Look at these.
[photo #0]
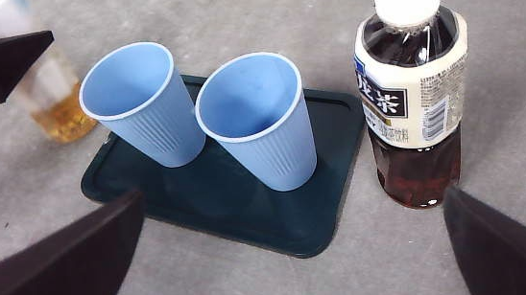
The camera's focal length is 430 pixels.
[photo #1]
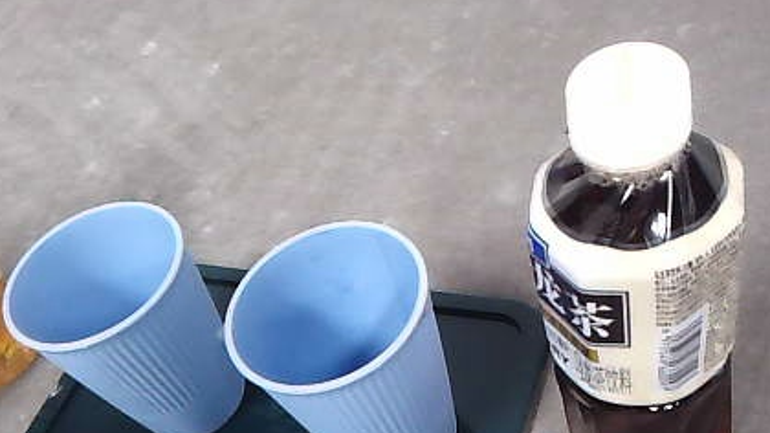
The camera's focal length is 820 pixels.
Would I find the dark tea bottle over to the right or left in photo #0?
right
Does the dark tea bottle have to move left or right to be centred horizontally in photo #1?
left
